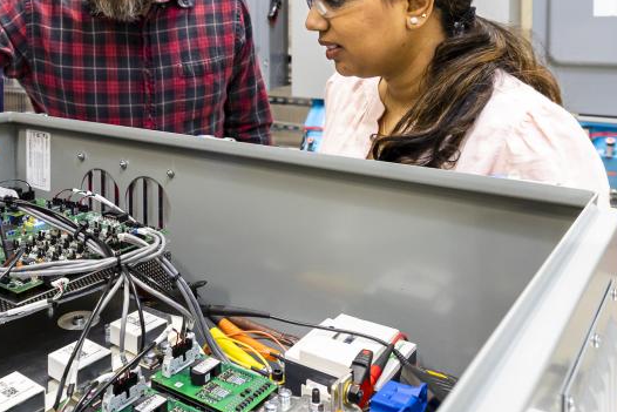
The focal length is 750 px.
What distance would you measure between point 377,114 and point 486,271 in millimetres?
715

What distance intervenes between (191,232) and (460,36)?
0.63 metres

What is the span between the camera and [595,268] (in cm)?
64

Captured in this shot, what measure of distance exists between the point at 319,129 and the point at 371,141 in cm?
85

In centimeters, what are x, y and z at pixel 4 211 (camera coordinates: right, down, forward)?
(-44, 1, 103)

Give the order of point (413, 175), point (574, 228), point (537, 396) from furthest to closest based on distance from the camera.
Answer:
point (413, 175) → point (574, 228) → point (537, 396)

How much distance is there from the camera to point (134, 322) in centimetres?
82

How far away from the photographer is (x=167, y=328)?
2.75 feet

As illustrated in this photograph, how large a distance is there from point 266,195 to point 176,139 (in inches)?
6.5

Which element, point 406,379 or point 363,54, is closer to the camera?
point 406,379

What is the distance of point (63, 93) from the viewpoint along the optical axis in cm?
161

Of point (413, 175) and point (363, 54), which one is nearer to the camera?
point (413, 175)

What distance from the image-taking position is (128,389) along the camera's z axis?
683mm

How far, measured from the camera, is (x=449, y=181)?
0.84m

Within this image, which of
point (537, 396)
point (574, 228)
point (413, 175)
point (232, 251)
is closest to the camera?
point (537, 396)

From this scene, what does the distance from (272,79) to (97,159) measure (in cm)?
185

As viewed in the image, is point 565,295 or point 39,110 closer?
point 565,295

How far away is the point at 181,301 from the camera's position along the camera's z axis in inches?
35.8

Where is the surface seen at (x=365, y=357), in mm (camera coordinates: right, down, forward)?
(54, 149, 744)

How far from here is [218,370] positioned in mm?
739

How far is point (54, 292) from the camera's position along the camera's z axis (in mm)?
816

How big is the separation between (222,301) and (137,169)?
0.24 meters

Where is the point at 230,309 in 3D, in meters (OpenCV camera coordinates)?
(-0.10, 0.14, 0.98)
